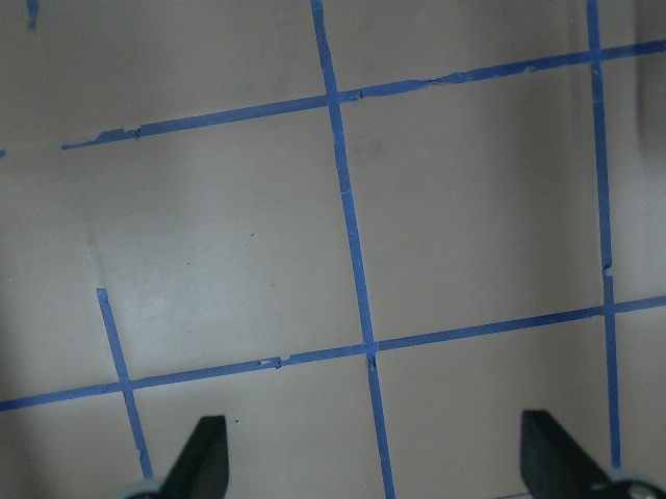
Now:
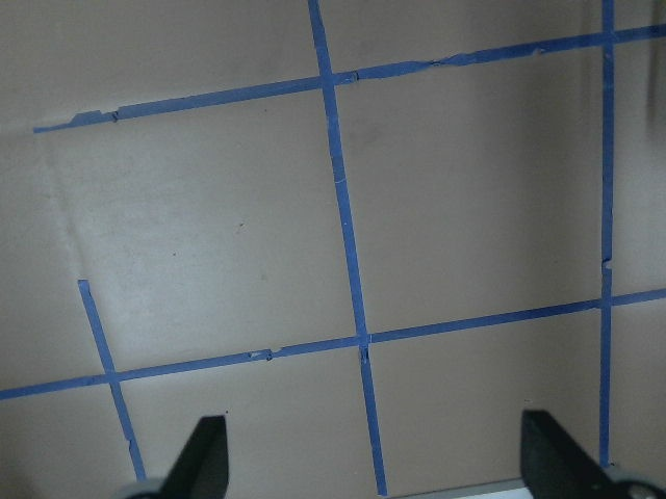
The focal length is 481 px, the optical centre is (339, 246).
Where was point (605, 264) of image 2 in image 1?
[605, 271]
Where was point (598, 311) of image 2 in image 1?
[602, 318]
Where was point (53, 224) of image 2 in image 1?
[76, 234]
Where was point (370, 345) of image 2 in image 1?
[377, 353]
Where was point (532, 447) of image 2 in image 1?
on the gripper
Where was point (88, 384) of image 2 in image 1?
[103, 392]
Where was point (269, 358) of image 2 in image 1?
[277, 366]
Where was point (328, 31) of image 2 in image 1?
[333, 54]
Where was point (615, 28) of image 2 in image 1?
[601, 47]
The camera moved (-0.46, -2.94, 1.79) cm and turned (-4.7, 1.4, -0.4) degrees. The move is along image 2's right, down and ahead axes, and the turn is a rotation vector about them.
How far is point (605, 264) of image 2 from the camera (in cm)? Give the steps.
Match in image 1: (605, 271)
Lens distortion: small
Corrected for the turn = (605, 271) rotated by (4.7, -1.4, 0.4) degrees = (590, 233)
Parallax in y = 233 - 264 = -31 px
Pixels from centre = 233 - 246 = -13 px
Depth = (focal length * move down - pixels from centre * move ahead) / parallax = (481 * (-2.94) - (-13) * 1.79) / (-31) = (-1414.14 - (-23.27)) / (-31) = -1390.87 / (-31) = 44.9 cm
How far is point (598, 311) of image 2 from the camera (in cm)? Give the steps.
Match in image 1: (602, 318)
Lens distortion: small
Corrected for the turn = (602, 318) rotated by (4.7, -1.4, 0.4) degrees = (584, 279)
Parallax in y = 279 - 311 = -32 px
Pixels from centre = 279 - 246 = 33 px
Depth = (focal length * move down - pixels from centre * move ahead) / parallax = (481 * (-2.94) - 33 * 1.79) / (-32) = (-1414.14 - 59.07) / (-32) = -1473.21 / (-32) = 46.0 cm
